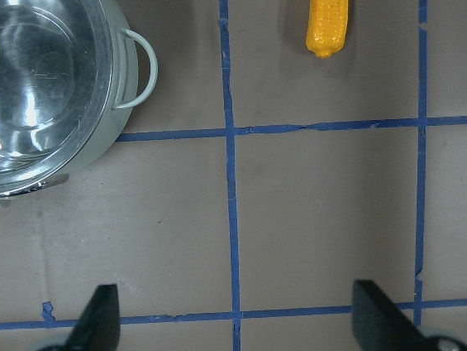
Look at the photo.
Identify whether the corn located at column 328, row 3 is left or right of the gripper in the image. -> Right!
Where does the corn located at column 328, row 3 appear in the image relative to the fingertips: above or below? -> In the image, the corn located at column 328, row 3 is above the fingertips.
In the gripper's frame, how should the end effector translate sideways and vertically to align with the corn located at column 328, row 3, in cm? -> It's 12.2 centimetres to the right and 19.5 centimetres up.
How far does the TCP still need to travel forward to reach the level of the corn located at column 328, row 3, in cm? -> 27.4 centimetres from the fingertips.
